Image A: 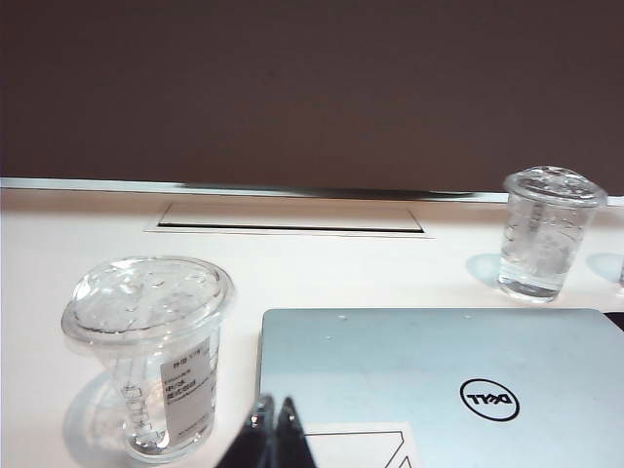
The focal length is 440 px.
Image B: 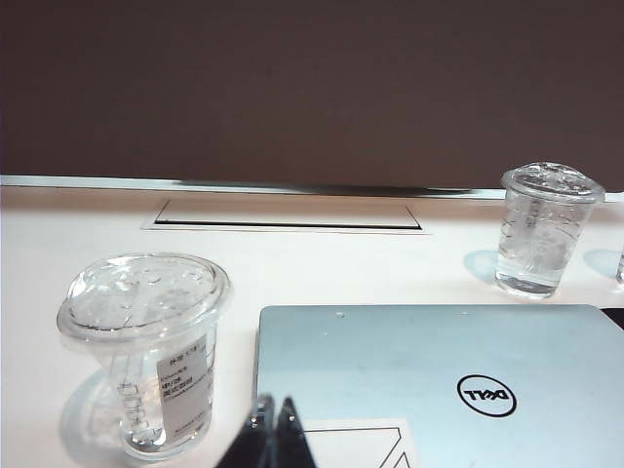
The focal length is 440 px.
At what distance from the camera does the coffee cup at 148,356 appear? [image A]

8.9 inches

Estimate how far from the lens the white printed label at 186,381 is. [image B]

10.0 inches

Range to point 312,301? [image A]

17.9 inches

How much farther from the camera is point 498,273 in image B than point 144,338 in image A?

10.8 inches

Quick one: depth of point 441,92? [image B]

26.7 inches

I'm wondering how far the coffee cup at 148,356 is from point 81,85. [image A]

21.8 inches

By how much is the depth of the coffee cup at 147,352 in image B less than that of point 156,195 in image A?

19.0 inches

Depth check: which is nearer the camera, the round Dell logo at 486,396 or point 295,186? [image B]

The round Dell logo at 486,396

